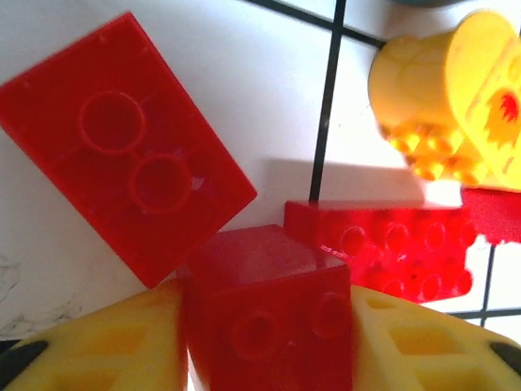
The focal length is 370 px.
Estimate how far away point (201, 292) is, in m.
0.073
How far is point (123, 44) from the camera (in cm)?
7.3
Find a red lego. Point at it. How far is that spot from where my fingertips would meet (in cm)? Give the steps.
Where the fingertips would meet: pixel (265, 302), depth ~ 9.4 cm
Red lego: pixel (102, 116), depth ~ 7.3 cm
Ahead = object depth - fingertip depth = 7.3 - 9.4 = -2.1 cm
Right of the fingertips ~ -3.3 cm
Down from the fingertips ~ -4.4 cm
Total distance = sqrt(ahead**2 + right**2 + down**2) = sqrt((-2.1)**2 + (-3.3)**2 + (-4.4)**2) = 5.9 cm
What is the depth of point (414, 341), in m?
0.071
